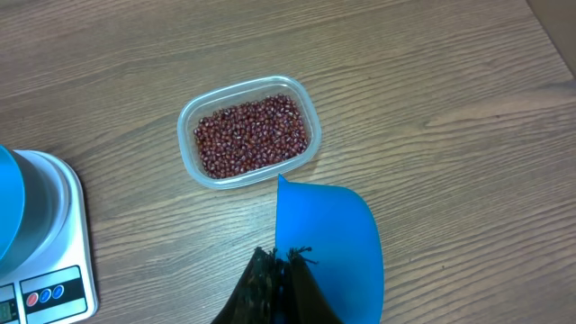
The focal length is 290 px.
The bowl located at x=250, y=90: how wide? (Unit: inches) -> 6.4 in
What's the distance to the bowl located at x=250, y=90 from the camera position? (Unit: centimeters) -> 35.9 cm
